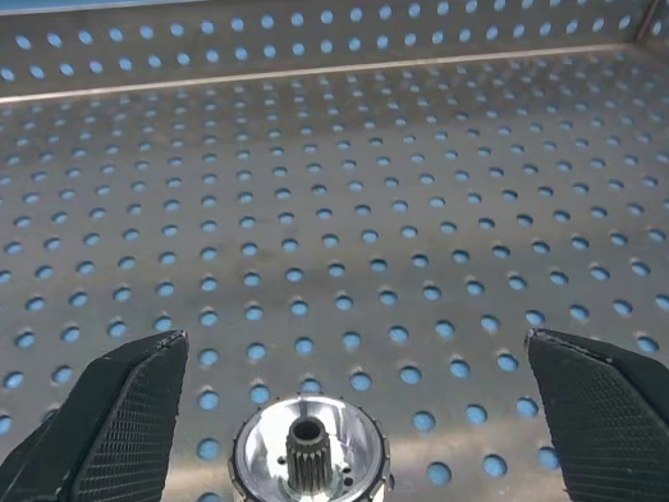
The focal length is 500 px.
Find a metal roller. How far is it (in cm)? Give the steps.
Position in the image: (308, 465)
Opposite edges: (233, 485), (386, 485)
Size in pixels = 386 - 233 = 153 px
Actual size ≈ 4.6 cm
Depth = focal length * actual size / size in pixels = 500 * 4.6 / 153 = 15.0 cm
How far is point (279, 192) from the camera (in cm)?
29.2
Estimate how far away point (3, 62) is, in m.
0.335
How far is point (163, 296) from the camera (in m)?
0.242
